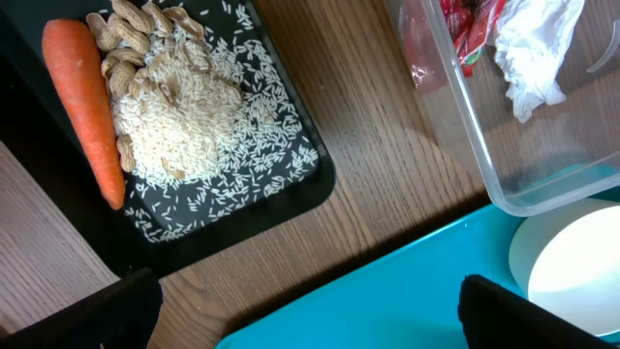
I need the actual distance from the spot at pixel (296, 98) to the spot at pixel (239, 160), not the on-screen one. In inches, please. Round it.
3 inches
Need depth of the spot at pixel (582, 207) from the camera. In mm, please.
231 millimetres
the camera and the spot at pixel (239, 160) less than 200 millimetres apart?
No
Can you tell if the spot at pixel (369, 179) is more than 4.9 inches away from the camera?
Yes
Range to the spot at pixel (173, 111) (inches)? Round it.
9 inches
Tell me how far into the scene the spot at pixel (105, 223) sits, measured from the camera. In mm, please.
247 millimetres
